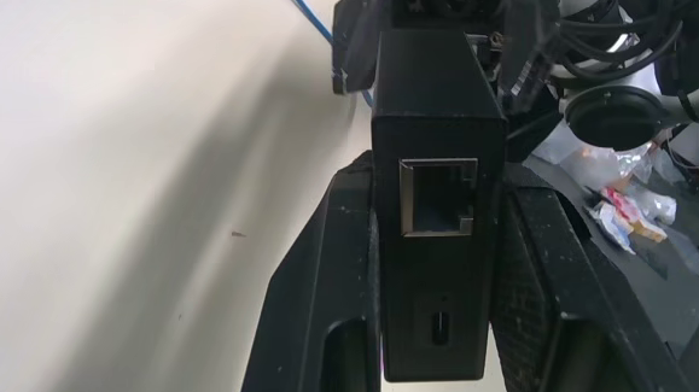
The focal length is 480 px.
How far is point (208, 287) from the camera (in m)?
0.186
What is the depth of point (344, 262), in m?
0.064
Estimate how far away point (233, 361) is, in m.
0.170
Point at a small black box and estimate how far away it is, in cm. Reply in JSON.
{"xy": [436, 200], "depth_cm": 7.4}
